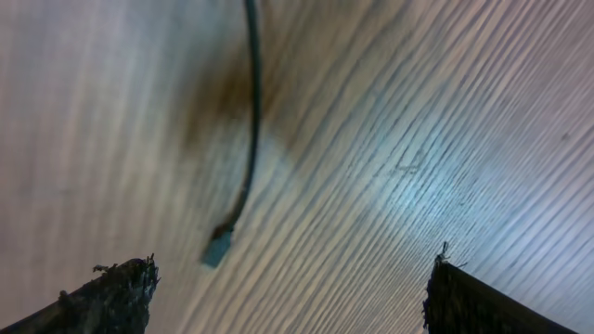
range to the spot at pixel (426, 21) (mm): 144
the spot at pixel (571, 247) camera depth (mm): 209
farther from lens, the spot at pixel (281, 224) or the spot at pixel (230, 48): spot at pixel (281, 224)
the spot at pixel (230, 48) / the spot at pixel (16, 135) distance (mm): 116
